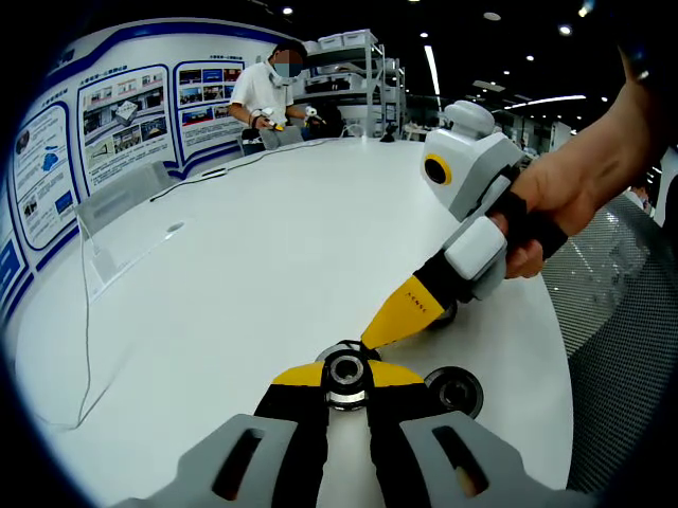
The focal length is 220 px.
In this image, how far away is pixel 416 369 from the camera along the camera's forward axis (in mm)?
136

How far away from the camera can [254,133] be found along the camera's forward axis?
126.1cm

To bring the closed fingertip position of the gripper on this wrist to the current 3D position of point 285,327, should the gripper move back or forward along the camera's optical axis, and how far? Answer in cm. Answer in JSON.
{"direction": "forward", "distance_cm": 5.5}

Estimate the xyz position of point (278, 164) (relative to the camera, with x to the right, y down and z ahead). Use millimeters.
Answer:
(-239, -343, 730)

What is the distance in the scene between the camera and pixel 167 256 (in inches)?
10.42

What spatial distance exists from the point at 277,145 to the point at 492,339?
1.558 m

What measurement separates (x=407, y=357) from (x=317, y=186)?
1.335 ft

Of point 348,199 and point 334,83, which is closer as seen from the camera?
point 348,199

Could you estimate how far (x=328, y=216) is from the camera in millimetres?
335

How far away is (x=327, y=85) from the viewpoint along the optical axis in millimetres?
1901

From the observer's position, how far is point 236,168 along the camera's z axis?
30.46 inches

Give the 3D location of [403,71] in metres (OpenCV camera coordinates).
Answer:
(0.970, -3.155, 2.670)

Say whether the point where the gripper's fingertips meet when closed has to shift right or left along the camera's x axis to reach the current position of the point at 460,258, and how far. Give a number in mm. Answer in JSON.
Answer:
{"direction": "right", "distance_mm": 56}

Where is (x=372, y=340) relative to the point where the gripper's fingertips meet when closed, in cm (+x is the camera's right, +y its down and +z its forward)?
(1.2, -1.4, 0.4)

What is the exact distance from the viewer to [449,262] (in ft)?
0.366

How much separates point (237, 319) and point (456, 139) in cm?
22.7

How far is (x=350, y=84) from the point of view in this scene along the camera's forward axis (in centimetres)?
184.0

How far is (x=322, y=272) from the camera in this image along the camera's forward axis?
0.746ft

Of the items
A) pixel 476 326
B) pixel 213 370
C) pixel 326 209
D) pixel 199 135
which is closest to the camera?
pixel 213 370

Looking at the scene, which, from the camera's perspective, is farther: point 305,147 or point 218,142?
point 218,142

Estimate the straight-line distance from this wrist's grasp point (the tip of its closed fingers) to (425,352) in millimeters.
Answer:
64

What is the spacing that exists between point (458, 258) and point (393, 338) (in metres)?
0.055

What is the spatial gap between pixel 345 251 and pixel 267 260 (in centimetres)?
9.1

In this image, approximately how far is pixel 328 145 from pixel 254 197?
842mm

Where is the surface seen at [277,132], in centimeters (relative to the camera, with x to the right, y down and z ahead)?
(-46.2, -87.0, 130.7)

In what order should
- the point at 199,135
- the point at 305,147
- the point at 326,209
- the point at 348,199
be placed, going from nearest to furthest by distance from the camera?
the point at 326,209 < the point at 348,199 < the point at 305,147 < the point at 199,135

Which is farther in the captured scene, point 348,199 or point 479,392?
point 348,199
